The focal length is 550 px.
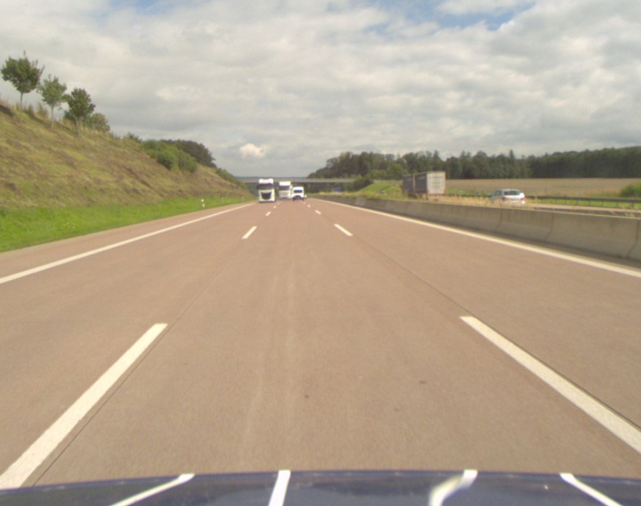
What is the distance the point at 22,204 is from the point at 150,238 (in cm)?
1208

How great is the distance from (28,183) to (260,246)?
21.9m

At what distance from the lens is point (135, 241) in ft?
61.8

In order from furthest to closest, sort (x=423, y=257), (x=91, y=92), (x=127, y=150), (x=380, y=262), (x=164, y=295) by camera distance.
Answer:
(x=127, y=150)
(x=91, y=92)
(x=423, y=257)
(x=380, y=262)
(x=164, y=295)

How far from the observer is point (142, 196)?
4969cm

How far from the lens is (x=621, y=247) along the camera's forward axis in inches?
459

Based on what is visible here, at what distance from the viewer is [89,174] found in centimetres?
4416

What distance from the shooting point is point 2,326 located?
23.3ft

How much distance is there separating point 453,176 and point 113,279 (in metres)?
67.7

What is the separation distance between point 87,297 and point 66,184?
31.3 metres

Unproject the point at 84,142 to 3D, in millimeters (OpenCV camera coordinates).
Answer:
(-25832, -11971, 57295)

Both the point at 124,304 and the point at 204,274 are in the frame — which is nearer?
the point at 124,304

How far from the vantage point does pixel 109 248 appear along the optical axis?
1645cm

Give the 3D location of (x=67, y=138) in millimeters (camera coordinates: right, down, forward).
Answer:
(-25892, -11679, 53453)

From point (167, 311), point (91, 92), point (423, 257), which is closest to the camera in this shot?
point (167, 311)

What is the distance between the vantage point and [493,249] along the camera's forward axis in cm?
1419

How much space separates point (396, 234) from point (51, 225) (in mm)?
16977

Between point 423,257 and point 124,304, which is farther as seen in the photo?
point 423,257

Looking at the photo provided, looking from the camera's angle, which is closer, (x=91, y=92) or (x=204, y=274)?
(x=204, y=274)

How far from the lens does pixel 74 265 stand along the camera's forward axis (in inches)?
515

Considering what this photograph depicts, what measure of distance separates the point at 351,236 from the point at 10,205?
18.0 m

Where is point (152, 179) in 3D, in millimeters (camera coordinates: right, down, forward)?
(-19919, -8683, 62844)

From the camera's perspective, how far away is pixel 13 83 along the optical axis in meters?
45.8
